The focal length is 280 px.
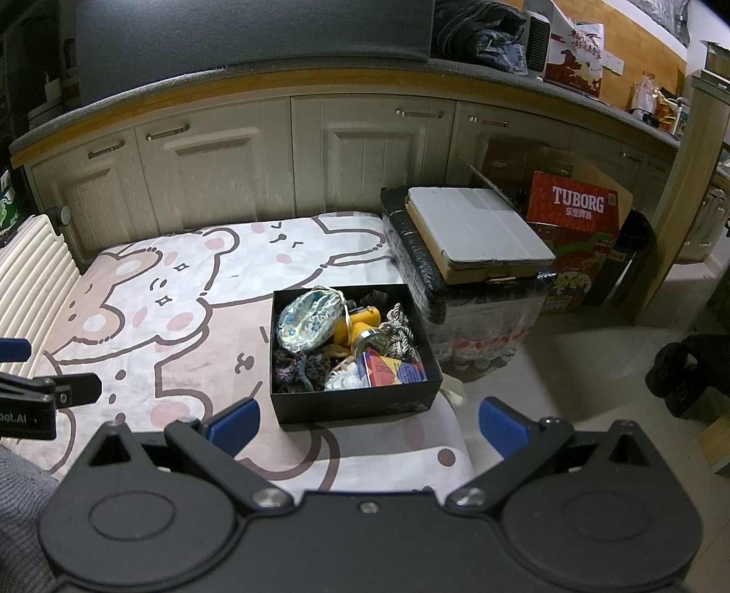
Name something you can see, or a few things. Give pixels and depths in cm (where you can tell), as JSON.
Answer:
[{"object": "blue floral pouch", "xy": [306, 319], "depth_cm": 39.3}, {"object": "white tablet case", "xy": [475, 228], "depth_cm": 49.0}, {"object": "bear-print mat", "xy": [183, 297], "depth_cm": 48.2}, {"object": "coiled rope", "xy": [399, 329]}, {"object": "coloured card box", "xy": [393, 372], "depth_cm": 36.8}, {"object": "black open box", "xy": [356, 404], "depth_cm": 32.4}]

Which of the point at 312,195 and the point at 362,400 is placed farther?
the point at 312,195

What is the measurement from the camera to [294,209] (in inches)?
29.09

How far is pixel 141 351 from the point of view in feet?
1.195

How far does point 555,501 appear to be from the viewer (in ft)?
0.128

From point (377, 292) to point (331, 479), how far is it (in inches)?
11.29

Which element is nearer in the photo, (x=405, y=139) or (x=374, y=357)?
(x=374, y=357)

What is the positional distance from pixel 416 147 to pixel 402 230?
0.290 m

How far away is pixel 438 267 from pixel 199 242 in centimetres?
58.9

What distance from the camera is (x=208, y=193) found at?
0.642 m

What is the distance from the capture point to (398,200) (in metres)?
0.678

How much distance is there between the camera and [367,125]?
24.09 inches

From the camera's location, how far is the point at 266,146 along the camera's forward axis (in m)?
0.600

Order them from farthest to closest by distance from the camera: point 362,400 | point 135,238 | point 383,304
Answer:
point 135,238 > point 383,304 > point 362,400

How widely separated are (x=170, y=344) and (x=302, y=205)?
1.675ft

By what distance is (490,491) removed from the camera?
0.158ft

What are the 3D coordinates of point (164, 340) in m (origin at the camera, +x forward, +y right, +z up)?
(0.393, -0.347, -0.063)

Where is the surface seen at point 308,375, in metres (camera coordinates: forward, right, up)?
(0.343, -0.072, -0.090)
